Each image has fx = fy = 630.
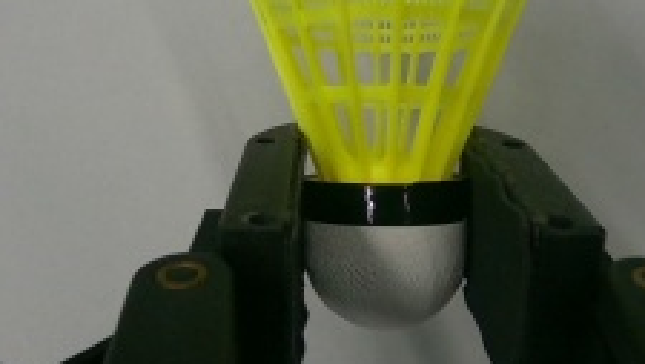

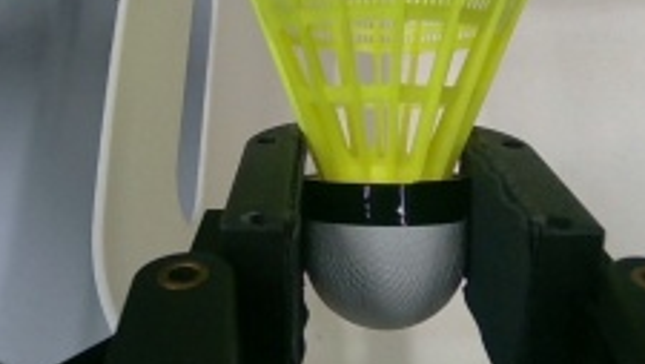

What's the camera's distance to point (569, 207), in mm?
77
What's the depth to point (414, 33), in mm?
81
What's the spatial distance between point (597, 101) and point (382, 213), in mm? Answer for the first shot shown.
95
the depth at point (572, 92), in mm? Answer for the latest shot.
268
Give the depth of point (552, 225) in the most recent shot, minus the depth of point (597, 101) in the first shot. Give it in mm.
-71
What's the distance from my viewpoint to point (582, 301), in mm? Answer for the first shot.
68
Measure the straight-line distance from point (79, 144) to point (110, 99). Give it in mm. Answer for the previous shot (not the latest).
14
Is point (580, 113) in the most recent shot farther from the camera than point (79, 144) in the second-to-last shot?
yes
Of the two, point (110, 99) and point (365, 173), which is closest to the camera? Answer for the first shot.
point (365, 173)
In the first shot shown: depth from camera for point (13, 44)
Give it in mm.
166
